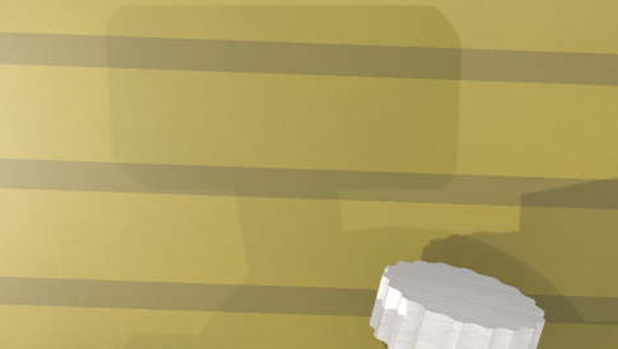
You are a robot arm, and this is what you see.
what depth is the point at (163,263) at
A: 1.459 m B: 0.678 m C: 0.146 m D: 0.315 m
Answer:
C
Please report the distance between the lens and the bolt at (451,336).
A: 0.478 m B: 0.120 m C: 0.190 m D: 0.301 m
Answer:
B
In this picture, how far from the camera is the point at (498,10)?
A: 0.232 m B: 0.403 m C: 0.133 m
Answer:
C
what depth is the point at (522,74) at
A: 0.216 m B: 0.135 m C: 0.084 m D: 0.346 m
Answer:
B
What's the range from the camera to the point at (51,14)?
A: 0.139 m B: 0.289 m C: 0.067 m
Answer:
A
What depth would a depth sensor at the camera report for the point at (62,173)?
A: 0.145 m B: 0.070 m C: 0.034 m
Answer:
A
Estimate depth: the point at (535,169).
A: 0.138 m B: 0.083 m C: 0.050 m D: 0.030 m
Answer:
A
